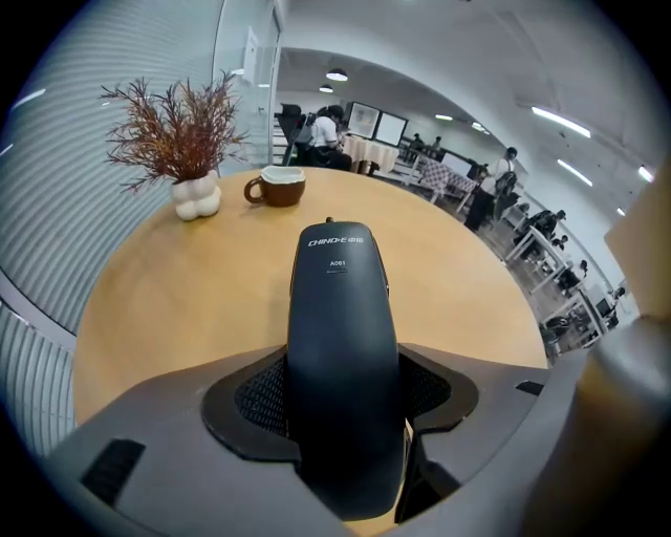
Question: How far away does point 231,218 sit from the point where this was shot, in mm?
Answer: roughly 263mm

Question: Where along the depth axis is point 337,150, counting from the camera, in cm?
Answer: roughly 162.7cm

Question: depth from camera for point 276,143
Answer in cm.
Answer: roughly 231.0cm

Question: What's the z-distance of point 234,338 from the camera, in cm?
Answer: roughly 14.0cm

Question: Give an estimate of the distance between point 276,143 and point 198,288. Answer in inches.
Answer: roughly 129.0in

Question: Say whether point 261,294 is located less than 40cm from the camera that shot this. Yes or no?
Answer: yes

